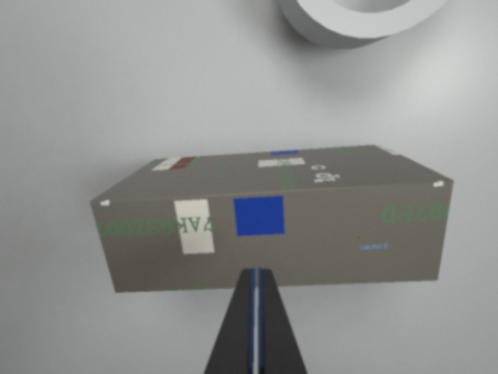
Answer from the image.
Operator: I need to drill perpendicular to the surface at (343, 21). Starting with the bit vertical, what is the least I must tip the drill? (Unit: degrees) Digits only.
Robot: 0
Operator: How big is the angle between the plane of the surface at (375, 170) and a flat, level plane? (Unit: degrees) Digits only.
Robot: 90
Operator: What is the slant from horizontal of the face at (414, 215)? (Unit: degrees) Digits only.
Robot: 0
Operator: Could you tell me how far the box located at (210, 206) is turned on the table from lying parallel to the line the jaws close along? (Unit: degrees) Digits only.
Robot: 4
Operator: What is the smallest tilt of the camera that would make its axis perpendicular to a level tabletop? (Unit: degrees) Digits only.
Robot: 19
